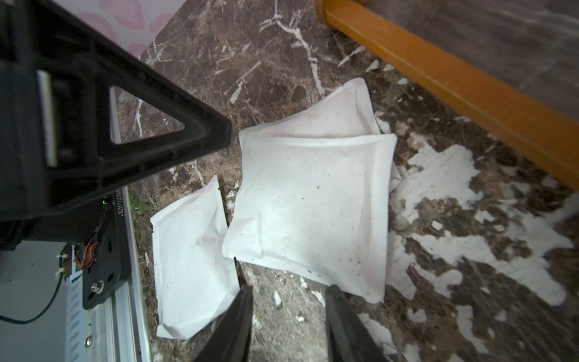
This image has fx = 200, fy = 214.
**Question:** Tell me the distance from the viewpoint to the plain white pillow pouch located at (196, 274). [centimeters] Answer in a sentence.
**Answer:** The distance from the camera to the plain white pillow pouch located at (196, 274) is 17.2 centimetres.

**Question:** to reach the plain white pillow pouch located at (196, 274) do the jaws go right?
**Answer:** No.

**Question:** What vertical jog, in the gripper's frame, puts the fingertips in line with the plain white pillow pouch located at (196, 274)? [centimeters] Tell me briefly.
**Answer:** The gripper should go 5.5 centimetres down.

